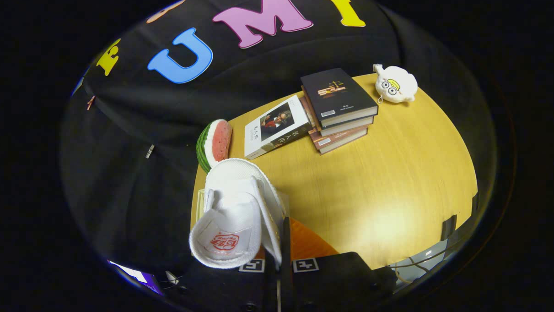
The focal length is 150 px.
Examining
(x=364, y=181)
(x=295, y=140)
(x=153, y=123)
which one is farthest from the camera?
(x=153, y=123)

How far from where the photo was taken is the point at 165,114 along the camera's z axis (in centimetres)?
67.9

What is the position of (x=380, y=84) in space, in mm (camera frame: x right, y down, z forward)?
(357, -288, 372)

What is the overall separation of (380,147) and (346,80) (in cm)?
26.0

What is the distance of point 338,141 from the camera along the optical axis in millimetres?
393

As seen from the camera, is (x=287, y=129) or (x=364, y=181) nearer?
(x=364, y=181)

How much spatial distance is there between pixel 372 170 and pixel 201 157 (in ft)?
1.895

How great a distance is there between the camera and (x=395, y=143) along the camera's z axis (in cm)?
33.7

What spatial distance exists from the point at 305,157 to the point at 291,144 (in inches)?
3.04

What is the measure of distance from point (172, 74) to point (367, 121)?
2.834ft

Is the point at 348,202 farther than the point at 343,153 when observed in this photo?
No

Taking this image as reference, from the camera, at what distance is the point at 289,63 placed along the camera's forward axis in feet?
1.882

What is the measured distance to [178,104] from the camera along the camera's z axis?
65.8 centimetres

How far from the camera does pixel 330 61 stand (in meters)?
0.560

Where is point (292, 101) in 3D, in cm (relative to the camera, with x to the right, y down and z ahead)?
(5.3, -22.3, 49.7)

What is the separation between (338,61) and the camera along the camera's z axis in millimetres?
556

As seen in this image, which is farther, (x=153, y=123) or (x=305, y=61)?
(x=153, y=123)

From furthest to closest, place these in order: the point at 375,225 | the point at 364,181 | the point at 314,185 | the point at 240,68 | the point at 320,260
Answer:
1. the point at 240,68
2. the point at 314,185
3. the point at 364,181
4. the point at 375,225
5. the point at 320,260

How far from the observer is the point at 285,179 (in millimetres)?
446

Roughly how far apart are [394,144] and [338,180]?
212 millimetres

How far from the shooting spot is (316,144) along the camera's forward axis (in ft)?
1.336

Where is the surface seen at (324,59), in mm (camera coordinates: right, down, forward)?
(223, -532, 553)

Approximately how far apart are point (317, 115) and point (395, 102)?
0.331m
